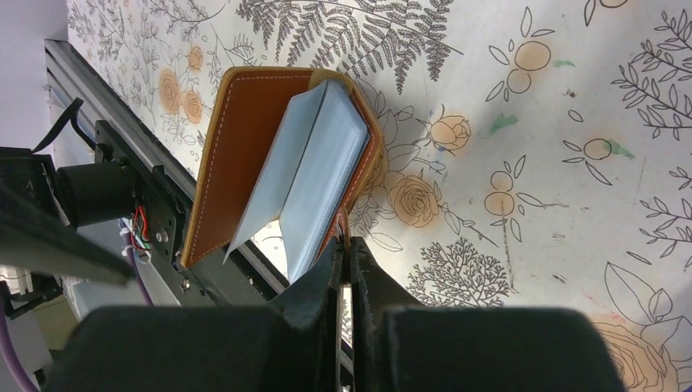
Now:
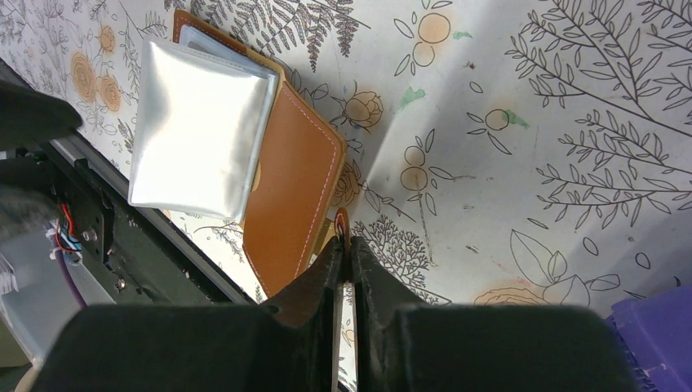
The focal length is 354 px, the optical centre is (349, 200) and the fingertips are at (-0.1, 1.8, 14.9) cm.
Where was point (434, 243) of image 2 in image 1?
[517, 270]
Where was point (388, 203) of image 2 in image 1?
[468, 226]
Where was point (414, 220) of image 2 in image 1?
[497, 244]
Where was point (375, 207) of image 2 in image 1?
[455, 229]
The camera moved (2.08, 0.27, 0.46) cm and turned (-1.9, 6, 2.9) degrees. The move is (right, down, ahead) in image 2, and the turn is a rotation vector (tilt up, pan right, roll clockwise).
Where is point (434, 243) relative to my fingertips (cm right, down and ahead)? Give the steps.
Same point in image 1: (517, 270)
Lens distortion: small
With the camera's turn undone = (517, 270) rotated by (1.9, -6, -2.9) degrees = (476, 248)
Disparity in x = 476 - 434 = 42 px
Pixels from centre = 476 - 349 = 127 px
Depth = (focal length * move right - pixels from centre * move ahead) / disparity = (354 * 2.08 - 127 * 0.46) / 42 = (736.32 - 58.42) / 42 = 677.9 / 42 = 16.1 cm
Right of the camera = (x - centre x) * depth / focal length = (434 - 349) * 16.1 / 354 = 3.9 cm
Down from the camera = (y - centre y) * depth / focal length = (243 - 200) * 16.1 / 354 = 2.0 cm
From the fingertips = (right, down, depth) - fingertips = (3.9, 2.0, 16.1) - (-0.1, 1.8, 14.9) = (4.0, 0.2, 1.2) cm
Would closing now pinch that exact spot? maybe
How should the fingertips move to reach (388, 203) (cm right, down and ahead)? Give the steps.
Same point in image 1: (468, 226)
Lens distortion: small
With the camera's turn undone = (468, 226) rotated by (1.9, -6, -2.9) degrees = (429, 209)
Disparity in x = 429 - 388 = 41 px
Pixels from centre = 429 - 349 = 80 px
Depth = (focal length * move right - pixels from centre * move ahead) / disparity = (354 * 2.08 - 80 * 0.46) / 41 = (736.32 - 36.8) / 41 = 699.52 / 41 = 17.1 cm
Right of the camera = (x - centre x) * depth / focal length = (388 - 349) * 17.1 / 354 = 1.9 cm
Down from the camera = (y - centre y) * depth / focal length = (203 - 200) * 17.1 / 354 = 0.1 cm
From the fingertips = (right, down, depth) - fingertips = (1.9, 0.1, 17.1) - (-0.1, 1.8, 14.9) = (2.0, -1.7, 2.2) cm
Would closing now pinch that exact spot? no
